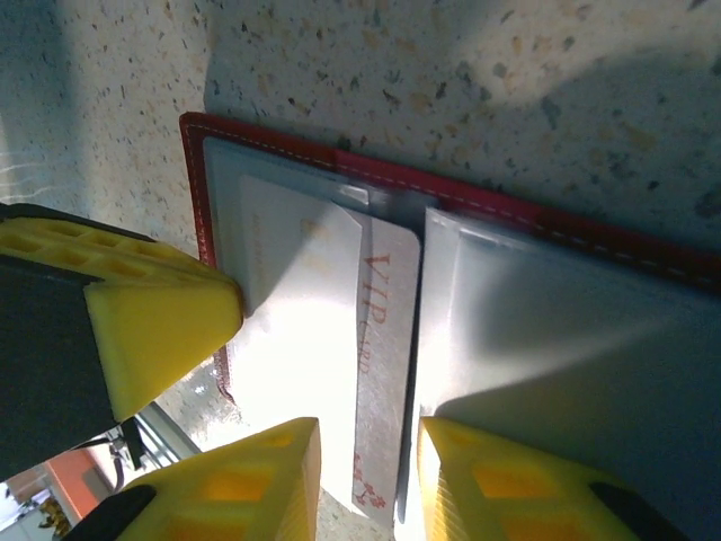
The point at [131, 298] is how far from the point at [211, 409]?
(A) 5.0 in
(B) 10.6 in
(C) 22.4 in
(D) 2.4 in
(A)
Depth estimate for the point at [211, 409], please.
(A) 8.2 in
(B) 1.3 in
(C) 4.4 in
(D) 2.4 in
(A)
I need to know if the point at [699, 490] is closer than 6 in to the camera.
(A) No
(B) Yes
(B)
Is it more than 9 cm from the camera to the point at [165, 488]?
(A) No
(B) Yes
(A)
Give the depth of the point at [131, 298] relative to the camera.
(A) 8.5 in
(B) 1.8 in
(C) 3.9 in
(C)
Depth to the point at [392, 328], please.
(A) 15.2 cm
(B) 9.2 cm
(B)
